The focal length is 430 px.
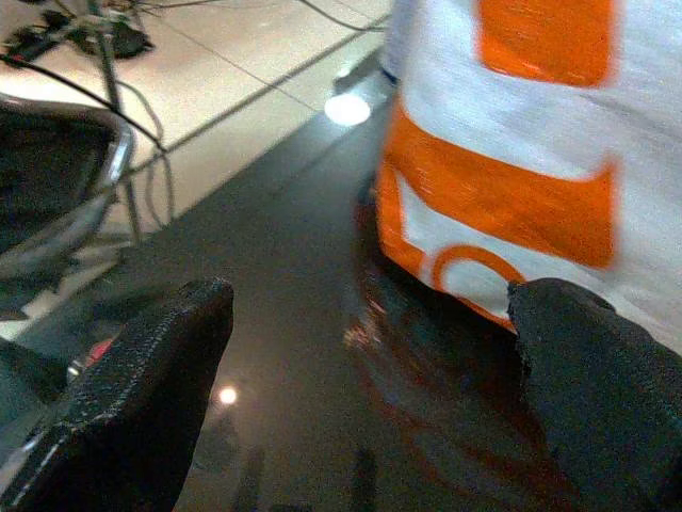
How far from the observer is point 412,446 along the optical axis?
19.5cm

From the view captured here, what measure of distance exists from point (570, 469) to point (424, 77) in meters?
0.147

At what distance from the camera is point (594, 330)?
0.074 meters

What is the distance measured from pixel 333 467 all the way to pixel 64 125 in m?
0.482

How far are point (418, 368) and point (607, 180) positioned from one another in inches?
4.83

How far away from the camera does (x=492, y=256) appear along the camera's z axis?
0.610ft

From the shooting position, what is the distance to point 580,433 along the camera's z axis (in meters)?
0.075

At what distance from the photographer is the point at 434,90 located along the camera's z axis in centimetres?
17.2

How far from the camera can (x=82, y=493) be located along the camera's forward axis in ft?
0.176

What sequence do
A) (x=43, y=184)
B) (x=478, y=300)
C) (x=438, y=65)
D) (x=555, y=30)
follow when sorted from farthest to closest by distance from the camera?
(x=43, y=184) → (x=478, y=300) → (x=438, y=65) → (x=555, y=30)

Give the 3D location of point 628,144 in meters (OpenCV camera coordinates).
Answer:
(0.086, -0.032, 0.128)

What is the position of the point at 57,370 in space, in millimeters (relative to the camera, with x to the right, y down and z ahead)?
(-132, 56, 200)

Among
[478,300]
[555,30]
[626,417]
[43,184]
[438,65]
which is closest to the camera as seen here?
[626,417]

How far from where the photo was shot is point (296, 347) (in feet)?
0.709

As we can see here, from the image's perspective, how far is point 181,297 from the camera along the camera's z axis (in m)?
0.085

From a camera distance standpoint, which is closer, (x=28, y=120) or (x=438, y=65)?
(x=438, y=65)

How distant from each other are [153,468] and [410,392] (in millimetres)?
162

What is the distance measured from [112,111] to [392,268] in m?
0.425

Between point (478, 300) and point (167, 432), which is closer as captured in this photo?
point (167, 432)

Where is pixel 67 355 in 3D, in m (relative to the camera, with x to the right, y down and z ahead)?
(-0.130, 0.050, 0.205)

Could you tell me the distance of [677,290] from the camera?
0.143m

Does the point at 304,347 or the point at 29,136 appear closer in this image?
the point at 304,347

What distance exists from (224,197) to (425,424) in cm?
17.2
